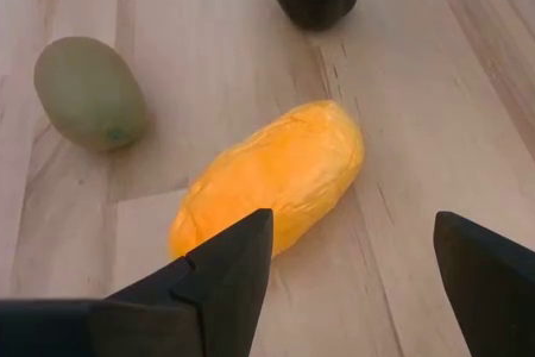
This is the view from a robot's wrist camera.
Identify whether the yellow oblong fruit at pixel (x=287, y=173) is left or right of the gripper in the image. left
Range to the yellow oblong fruit at pixel (x=287, y=173) (millimeters)? 172
